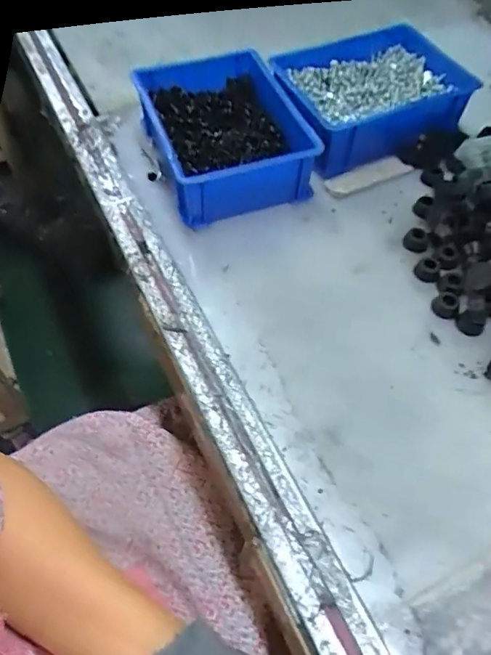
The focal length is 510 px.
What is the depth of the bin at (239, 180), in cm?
55.1
